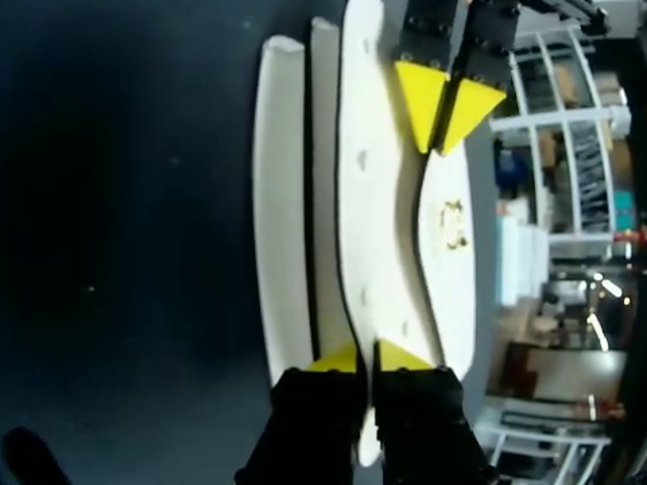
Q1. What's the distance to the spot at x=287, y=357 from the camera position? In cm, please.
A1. 12.9 cm

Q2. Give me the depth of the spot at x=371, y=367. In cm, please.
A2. 9.5 cm

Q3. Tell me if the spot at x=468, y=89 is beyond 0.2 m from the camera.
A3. no

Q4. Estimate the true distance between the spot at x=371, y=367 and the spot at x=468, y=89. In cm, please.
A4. 11.4 cm

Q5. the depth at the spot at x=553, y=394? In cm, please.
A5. 313.0 cm

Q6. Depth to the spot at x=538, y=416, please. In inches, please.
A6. 72.8 in

